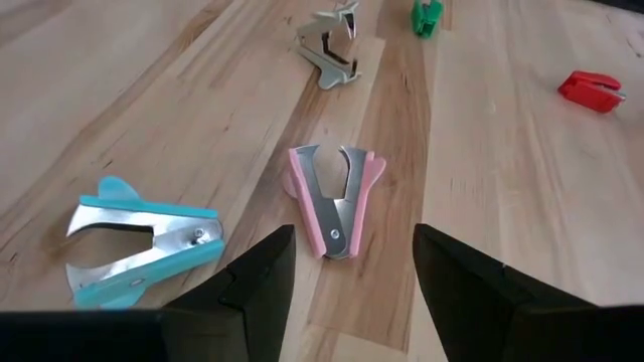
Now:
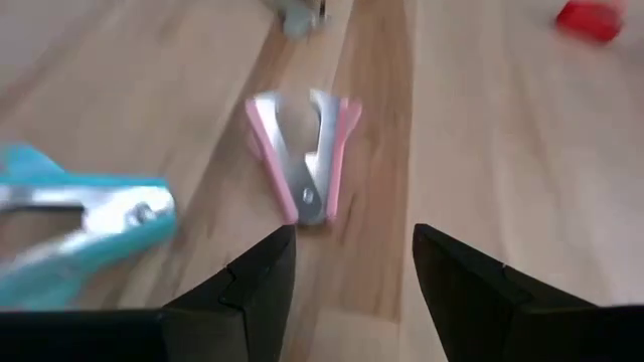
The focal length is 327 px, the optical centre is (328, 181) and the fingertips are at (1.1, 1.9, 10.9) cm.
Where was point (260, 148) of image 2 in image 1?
[295, 188]
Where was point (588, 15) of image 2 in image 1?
[588, 88]
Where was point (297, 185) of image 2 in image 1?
[326, 225]
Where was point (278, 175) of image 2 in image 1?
[310, 213]
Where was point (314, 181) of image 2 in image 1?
[341, 222]
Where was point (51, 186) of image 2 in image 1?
[131, 210]
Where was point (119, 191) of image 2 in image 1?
[180, 217]
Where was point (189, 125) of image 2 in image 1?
[234, 164]
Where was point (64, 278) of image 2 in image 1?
[133, 287]
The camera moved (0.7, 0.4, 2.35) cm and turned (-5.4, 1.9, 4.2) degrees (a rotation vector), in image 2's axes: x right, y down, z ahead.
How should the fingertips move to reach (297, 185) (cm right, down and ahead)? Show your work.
Match in image 1: (326, 225)
Lens distortion: small
With the camera's turn undone = (326, 225) rotated by (5.4, -1.9, -4.2) degrees = (317, 194)
Disparity in x = 317 - 297 = 20 px
Pixels from centre = 317 - 328 = -11 px
Depth = (focal length · move right - pixels from centre · move ahead) / disparity = (327 · 0.7 - (-11) · 2.35) / 20 = (228.9 - (-25.85)) / 20 = 254.75 / 20 = 12.7 cm
Right of the camera = (x - centre x) · depth / focal length = (297 - 328) · 12.7 / 327 = -1.2 cm
Down from the camera = (y - centre y) · depth / focal length = (185 - 181) · 12.7 / 327 = 0.2 cm
Offset = (right, down, depth) - fingertips = (-1.2, 0.2, 12.7) - (1.1, 1.9, 10.9) = (-2.3, -1.7, 1.8) cm
Is that point where the fingertips would close? no
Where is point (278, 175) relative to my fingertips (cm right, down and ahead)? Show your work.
Match in image 1: (310, 213)
Lens distortion: small
With the camera's turn undone = (310, 213) rotated by (5.4, -1.9, -4.2) degrees = (300, 184)
Disparity in x = 300 - 278 = 22 px
Pixels from centre = 300 - 328 = -28 px
Depth = (focal length · move right - pixels from centre · move ahead) / disparity = (327 · 0.7 - (-28) · 2.35) / 22 = (228.9 - (-65.8)) / 22 = 294.7 / 22 = 13.4 cm
Right of the camera = (x - centre x) · depth / focal length = (278 - 328) · 13.4 / 327 = -2.0 cm
Down from the camera = (y - centre y) · depth / focal length = (175 - 181) · 13.4 / 327 = -0.2 cm
Offset = (right, down, depth) - fingertips = (-2.0, -0.2, 13.4) - (1.1, 1.9, 10.9) = (-3.1, -2.1, 2.5) cm
Is that point where the fingertips would close? no
